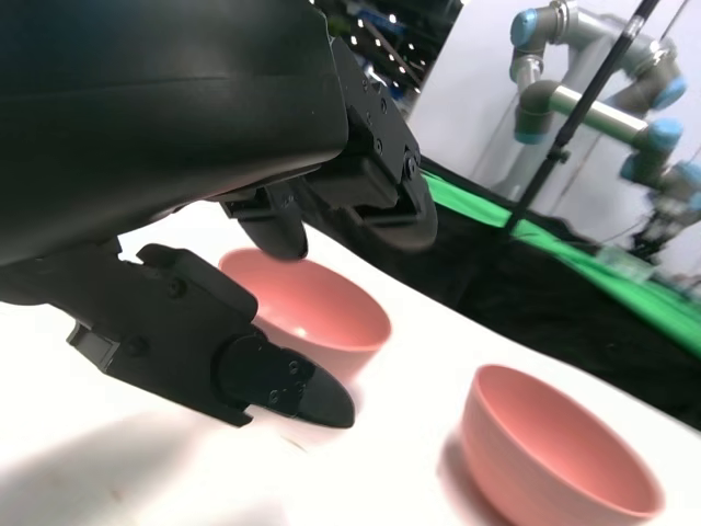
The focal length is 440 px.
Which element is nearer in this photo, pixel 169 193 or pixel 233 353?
pixel 169 193

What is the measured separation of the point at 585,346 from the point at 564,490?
0.742 meters

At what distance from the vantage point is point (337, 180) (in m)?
0.126

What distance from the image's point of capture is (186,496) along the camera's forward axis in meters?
0.175

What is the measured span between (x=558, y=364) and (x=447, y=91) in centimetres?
183.3

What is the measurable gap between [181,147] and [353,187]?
70 mm

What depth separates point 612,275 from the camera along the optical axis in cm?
89.9

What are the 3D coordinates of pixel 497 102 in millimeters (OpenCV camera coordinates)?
(668, -760, 2044)

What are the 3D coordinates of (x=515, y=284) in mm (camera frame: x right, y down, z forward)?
(317, 43, 865)

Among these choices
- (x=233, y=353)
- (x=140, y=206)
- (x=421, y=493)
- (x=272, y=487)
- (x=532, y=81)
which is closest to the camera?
(x=140, y=206)

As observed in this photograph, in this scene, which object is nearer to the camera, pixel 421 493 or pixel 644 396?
pixel 421 493

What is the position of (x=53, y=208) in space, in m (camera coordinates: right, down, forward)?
(-0.040, -0.007, 0.057)

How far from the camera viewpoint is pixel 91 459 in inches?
6.82

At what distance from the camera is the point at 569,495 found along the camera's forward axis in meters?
0.208

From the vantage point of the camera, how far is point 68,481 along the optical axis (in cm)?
16.2

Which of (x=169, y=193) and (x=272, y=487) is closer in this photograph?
(x=169, y=193)

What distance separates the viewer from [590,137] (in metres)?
1.858

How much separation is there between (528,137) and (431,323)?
1261 millimetres

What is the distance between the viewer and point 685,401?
2.743 feet

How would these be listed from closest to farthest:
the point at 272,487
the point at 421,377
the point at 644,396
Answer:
the point at 272,487, the point at 421,377, the point at 644,396

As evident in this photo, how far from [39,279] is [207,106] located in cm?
4.0

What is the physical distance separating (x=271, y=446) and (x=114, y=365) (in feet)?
0.511

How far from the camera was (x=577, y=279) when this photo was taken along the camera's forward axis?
0.837 meters
